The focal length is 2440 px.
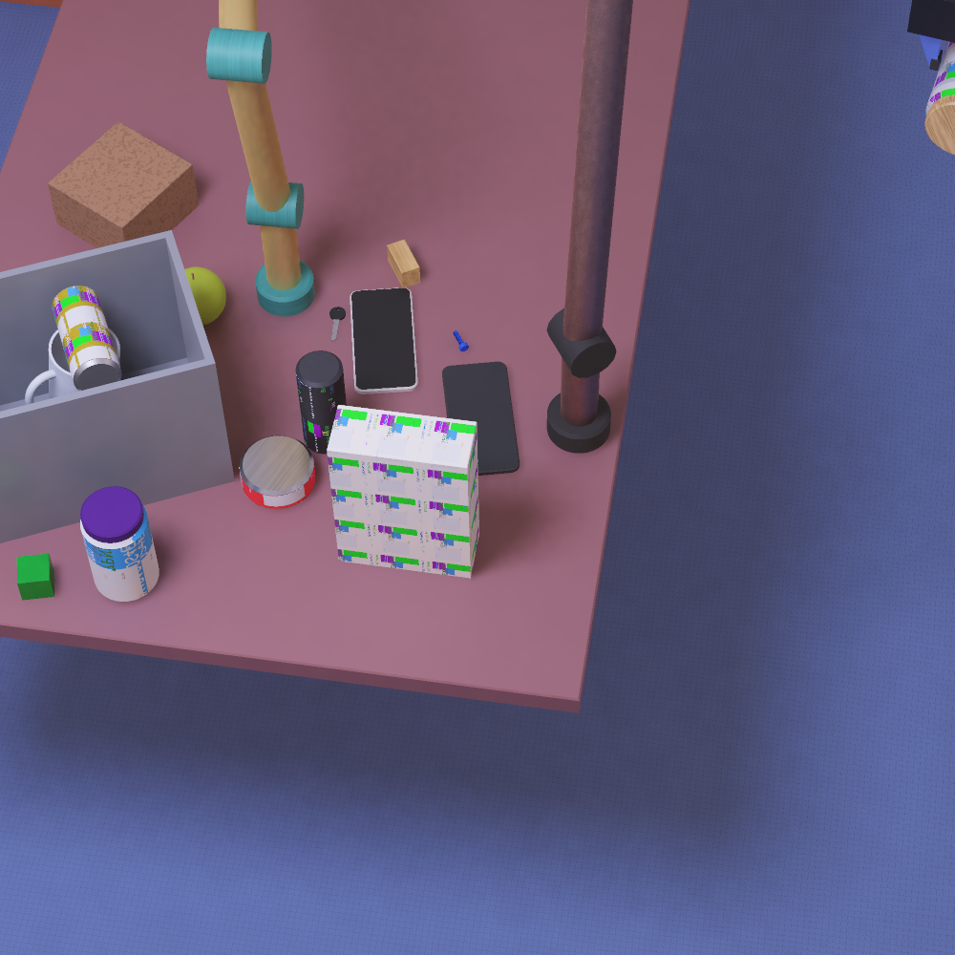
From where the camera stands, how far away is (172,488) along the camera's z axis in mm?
2778

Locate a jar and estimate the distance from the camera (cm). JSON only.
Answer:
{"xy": [118, 543], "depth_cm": 261.9}

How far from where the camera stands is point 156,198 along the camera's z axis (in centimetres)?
295.9

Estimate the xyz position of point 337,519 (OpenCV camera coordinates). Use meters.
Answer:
(-0.153, 0.045, 2.669)

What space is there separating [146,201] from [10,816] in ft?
2.92

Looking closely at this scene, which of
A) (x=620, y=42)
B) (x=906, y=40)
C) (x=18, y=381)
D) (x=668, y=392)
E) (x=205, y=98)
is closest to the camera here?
(x=620, y=42)

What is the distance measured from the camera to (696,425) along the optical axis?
365.3 centimetres

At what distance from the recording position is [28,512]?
8.956 ft

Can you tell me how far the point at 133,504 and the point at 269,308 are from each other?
404 mm

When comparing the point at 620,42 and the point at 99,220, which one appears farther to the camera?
the point at 99,220

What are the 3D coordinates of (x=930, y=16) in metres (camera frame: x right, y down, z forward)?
(0.477, -0.485, 2.565)

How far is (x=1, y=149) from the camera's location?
13.116ft

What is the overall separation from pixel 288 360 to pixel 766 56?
4.913 feet

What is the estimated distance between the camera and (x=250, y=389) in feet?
9.45

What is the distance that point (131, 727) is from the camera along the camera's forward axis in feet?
11.04

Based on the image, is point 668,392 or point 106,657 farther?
point 668,392

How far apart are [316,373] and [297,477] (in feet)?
0.41

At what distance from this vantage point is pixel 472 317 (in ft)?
9.64
